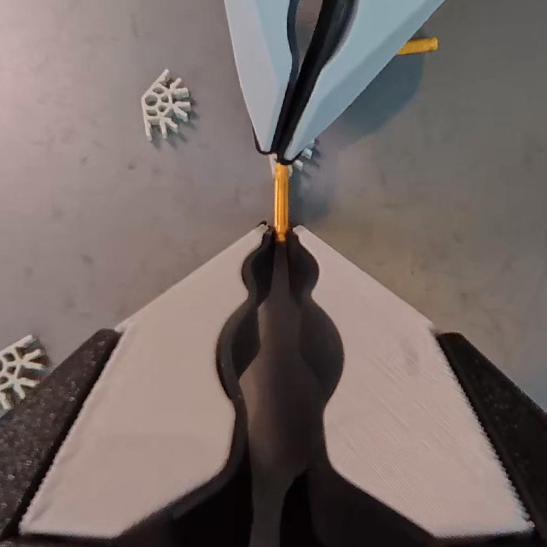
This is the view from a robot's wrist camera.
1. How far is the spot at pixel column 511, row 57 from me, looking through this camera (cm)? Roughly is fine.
Approx. 18 centimeters.
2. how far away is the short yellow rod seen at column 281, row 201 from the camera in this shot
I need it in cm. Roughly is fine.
Approx. 15 centimeters.
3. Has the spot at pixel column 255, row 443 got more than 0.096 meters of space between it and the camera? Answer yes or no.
Yes.
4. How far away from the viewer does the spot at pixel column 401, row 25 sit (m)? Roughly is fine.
Approx. 0.12 meters.
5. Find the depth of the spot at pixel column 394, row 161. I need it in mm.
Approx. 165 millimeters.
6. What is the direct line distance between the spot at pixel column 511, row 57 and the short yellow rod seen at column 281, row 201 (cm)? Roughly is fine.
Approx. 10 centimeters.
